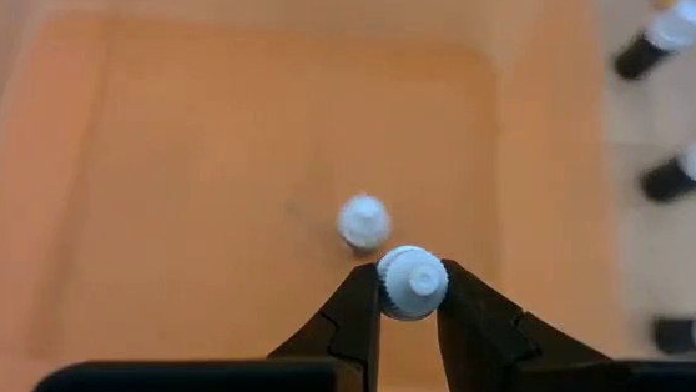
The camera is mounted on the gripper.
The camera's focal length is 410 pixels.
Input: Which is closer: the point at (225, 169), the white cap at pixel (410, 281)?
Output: the white cap at pixel (410, 281)
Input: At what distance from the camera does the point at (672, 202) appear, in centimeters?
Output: 17.8 cm
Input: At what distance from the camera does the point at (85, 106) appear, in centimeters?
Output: 19.3 cm
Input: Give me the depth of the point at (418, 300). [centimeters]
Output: 8.9 cm
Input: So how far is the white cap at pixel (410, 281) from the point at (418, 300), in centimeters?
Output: 0.5 cm
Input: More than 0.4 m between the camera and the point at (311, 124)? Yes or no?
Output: no
